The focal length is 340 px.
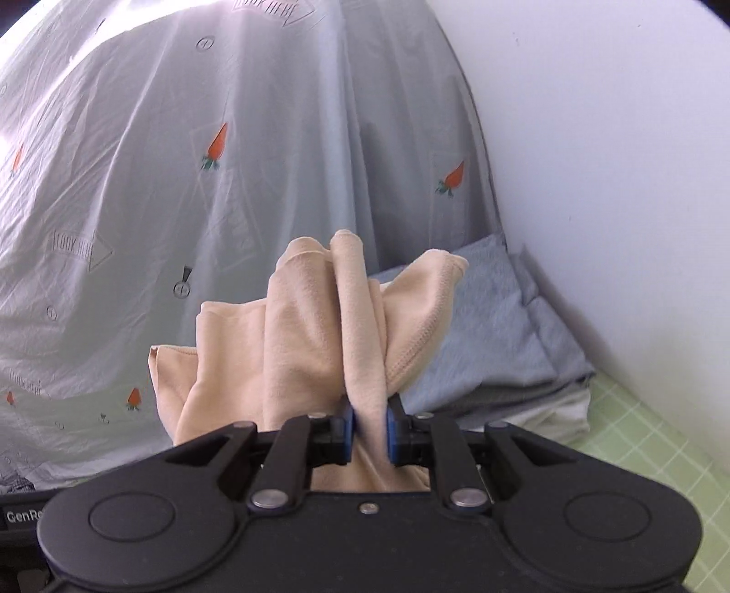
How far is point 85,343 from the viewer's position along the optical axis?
455 millimetres

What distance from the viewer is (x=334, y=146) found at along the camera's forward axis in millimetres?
416

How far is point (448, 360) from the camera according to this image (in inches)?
12.47

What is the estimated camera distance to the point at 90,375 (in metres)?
0.48

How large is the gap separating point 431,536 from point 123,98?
1.920ft

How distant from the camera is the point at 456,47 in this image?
36.7 cm

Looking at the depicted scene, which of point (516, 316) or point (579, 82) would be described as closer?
point (579, 82)

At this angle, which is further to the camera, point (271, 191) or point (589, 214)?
point (271, 191)

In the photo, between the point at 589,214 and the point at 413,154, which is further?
the point at 413,154

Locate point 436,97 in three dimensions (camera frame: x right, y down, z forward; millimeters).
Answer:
(94, -318, 411)

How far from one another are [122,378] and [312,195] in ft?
1.58

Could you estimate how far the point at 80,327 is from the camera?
437mm

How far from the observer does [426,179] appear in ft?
1.56

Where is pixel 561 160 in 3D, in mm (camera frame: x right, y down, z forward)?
(218, -179, 313)

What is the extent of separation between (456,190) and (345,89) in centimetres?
22.8

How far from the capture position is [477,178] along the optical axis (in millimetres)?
489

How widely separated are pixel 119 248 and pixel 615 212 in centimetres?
65.4
